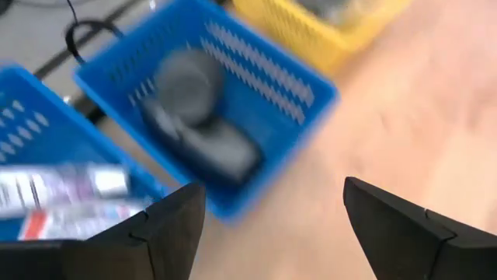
Starting from the centre of the picture, which direction leads toward the bottle at x=36, y=187, left or right?

left

Should the gripper head right in the camera's view if it wants to get sideways closer to the bottle at x=36, y=187?

no

